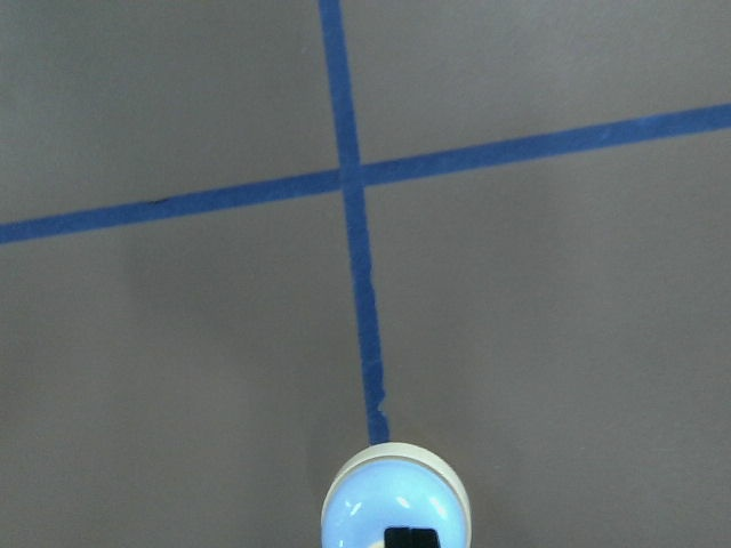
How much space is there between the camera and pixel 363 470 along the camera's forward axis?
0.215 meters

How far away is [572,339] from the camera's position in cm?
22.6

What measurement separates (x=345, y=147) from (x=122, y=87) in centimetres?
11.5

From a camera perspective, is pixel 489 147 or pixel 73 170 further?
pixel 73 170

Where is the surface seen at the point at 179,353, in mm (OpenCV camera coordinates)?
(-89, 39, 253)

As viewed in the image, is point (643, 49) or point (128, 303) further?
point (128, 303)

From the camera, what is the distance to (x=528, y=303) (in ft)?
0.749

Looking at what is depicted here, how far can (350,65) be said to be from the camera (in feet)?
0.785

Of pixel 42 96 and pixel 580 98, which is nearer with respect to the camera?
pixel 580 98

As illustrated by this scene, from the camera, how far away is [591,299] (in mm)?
224

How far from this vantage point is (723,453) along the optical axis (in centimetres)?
21.7

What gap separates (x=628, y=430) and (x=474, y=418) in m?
0.064

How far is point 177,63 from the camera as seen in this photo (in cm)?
25.2

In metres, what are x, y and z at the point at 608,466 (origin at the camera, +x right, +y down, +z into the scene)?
(0.103, 0.083, 0.224)

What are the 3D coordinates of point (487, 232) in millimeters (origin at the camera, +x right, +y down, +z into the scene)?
(53, -17, 231)

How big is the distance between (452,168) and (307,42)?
8.9cm

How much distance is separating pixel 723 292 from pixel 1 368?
34.0 centimetres

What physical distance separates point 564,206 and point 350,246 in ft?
0.311

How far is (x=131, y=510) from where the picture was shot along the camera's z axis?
0.844 feet

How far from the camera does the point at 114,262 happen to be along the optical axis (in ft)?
0.845

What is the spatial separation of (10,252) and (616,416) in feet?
0.977
